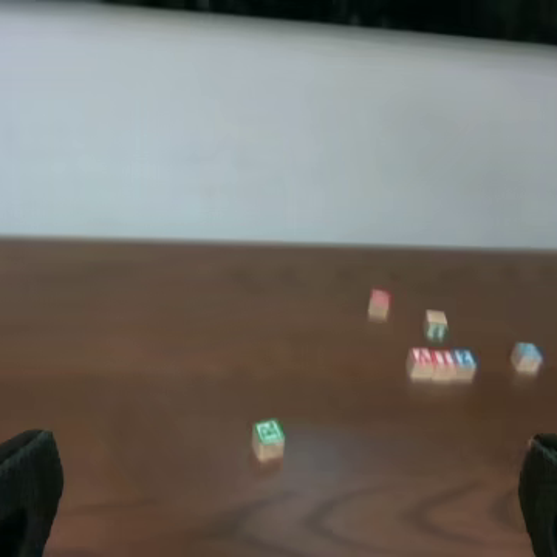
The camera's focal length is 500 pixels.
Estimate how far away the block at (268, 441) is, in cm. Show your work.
Physical size ≈ 4.4 cm
Edge pixels: (263, 421), (273, 459)
Size in pixels = sqrt((273 - 263)^2 + (459 - 421)^2) = 39 px
Distance = focal length * physical size / size in pixels = 500 * 4.4 / 39 = 56.4 cm
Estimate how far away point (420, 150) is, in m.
0.947
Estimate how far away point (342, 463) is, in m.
0.579
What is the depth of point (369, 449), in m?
0.598
